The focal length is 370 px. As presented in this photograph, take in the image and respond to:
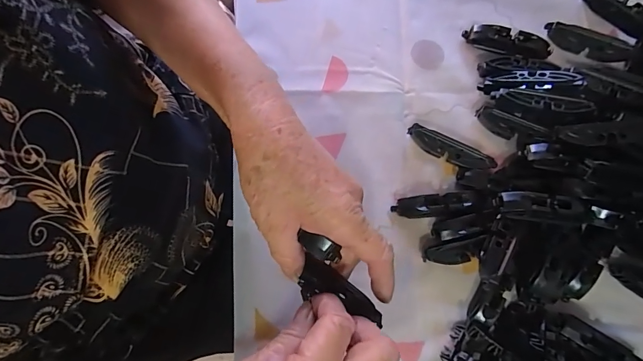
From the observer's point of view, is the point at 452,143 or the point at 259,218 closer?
the point at 259,218

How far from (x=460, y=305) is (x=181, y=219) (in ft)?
0.861

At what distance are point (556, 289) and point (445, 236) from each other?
0.100 m

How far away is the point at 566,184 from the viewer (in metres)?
0.306

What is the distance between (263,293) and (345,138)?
158mm

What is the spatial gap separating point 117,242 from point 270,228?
0.135 metres

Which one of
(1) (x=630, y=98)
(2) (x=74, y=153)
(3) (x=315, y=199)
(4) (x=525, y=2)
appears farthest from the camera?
(4) (x=525, y=2)

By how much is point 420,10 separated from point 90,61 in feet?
0.961

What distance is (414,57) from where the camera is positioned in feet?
1.157

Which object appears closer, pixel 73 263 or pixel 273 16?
pixel 73 263

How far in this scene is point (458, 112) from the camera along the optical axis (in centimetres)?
34.7

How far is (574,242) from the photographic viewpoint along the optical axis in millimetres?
302

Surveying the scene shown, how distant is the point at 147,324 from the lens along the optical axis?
1.166 ft

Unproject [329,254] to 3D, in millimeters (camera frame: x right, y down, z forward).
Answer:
(5, 48, 235)

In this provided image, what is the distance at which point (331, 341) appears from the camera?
19.6cm

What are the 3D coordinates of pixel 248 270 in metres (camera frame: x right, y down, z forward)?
(-0.066, 0.081, 0.330)

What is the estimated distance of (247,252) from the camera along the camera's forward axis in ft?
1.093

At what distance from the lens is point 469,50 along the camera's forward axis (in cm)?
35.9

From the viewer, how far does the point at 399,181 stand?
13.42 inches

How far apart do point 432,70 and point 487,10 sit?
0.278ft

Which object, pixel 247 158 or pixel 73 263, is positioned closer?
pixel 247 158

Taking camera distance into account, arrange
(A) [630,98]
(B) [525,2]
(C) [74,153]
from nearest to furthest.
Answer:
(C) [74,153]
(A) [630,98]
(B) [525,2]

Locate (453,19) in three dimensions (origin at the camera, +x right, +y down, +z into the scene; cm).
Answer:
(13.2, -16.0, 36.6)
